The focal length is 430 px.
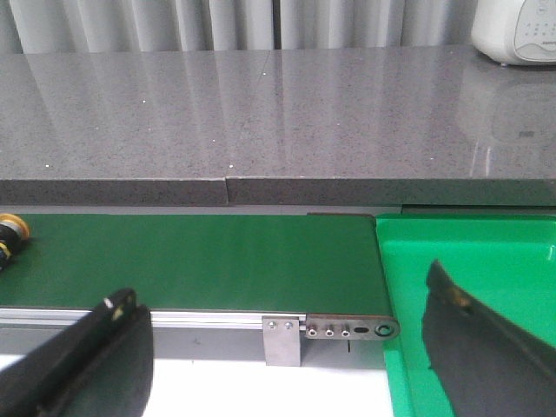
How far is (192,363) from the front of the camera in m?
0.42

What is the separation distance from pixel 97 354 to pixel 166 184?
0.47 m

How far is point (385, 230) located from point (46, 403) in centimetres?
52.0

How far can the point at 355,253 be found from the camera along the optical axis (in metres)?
0.44

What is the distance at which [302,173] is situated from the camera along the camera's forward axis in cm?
53.9

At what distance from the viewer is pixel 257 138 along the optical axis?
2.079ft

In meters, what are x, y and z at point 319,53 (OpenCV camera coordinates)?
(0.106, -0.349, 1.032)

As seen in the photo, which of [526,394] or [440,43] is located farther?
[440,43]

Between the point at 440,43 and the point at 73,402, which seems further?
the point at 440,43

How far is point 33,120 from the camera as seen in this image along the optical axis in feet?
2.41

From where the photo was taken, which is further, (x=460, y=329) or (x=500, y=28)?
(x=500, y=28)

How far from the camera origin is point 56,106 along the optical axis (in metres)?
0.78

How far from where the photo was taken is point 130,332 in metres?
0.10

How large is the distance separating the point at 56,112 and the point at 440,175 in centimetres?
64.3

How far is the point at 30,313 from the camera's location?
0.40 metres

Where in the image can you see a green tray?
(469, 286)

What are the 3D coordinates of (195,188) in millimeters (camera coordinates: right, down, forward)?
(-102, -12, 545)

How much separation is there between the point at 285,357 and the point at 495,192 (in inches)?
12.49
